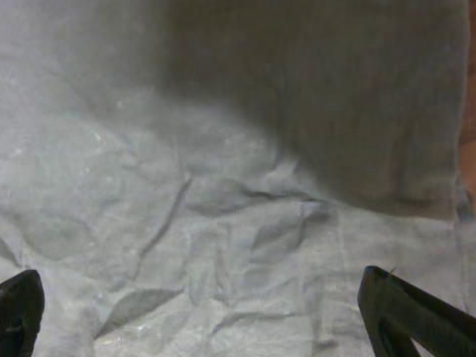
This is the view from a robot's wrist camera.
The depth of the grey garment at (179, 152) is 17 cm.
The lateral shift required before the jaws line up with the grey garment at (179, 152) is 1 cm to the left.
